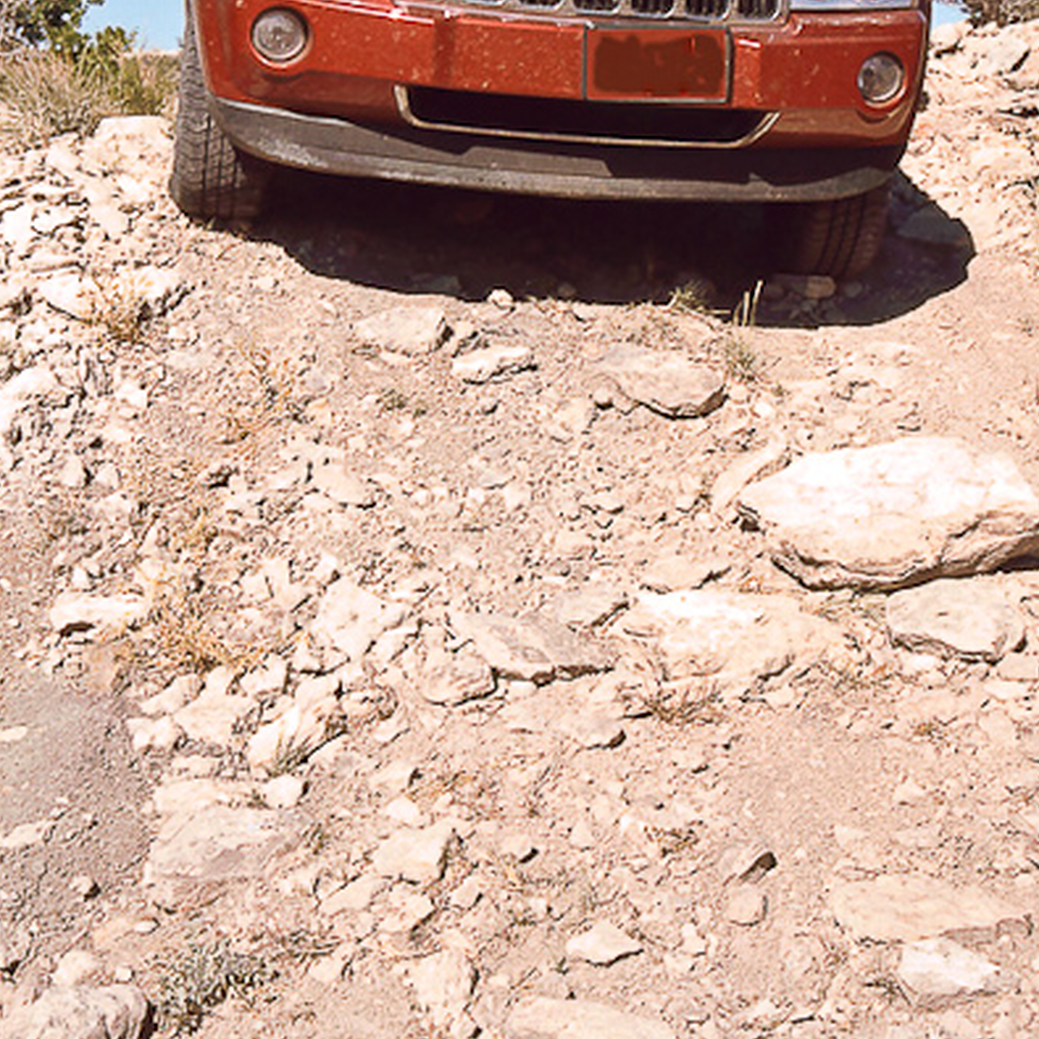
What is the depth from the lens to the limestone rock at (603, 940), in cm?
345.7
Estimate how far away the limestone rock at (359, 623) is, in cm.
442.6
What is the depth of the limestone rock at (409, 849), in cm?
367.4
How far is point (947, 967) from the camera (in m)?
3.36
